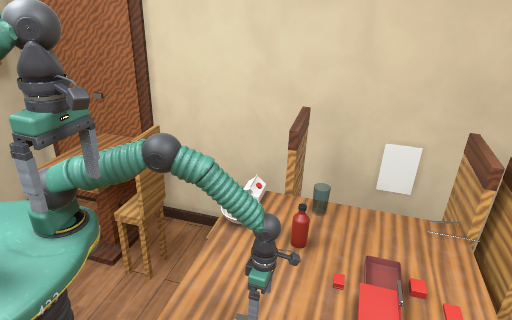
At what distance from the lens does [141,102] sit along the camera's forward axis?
2.751 meters

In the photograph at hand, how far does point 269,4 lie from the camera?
223.4 centimetres

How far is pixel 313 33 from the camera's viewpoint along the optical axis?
2235mm

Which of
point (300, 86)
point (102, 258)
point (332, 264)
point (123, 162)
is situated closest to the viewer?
point (123, 162)

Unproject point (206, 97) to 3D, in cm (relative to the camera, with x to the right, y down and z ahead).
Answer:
(-35.7, -45.1, 262.0)

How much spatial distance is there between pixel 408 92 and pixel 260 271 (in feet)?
5.713

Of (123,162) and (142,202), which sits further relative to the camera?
(142,202)

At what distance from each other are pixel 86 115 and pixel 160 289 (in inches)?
82.20

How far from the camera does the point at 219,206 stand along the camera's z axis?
3008mm

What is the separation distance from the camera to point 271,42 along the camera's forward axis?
2328mm

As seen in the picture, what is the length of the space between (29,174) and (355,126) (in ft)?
6.999

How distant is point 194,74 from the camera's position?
2.570 m

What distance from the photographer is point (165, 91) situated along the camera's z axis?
2692 mm

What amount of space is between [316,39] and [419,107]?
0.763 meters

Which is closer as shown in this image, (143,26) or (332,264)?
(332,264)

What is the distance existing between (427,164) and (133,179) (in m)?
2.272

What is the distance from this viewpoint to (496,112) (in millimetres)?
2138

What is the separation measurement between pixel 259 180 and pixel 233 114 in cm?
97.8

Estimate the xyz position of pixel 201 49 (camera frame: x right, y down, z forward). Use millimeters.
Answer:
(-372, -754, 2478)

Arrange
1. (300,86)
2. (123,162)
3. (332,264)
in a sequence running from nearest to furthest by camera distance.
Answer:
(123,162) < (332,264) < (300,86)

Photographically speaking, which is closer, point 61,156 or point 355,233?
point 355,233

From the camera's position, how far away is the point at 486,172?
4.598 feet

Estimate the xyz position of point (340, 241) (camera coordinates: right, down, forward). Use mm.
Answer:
(341, 329, 1466)
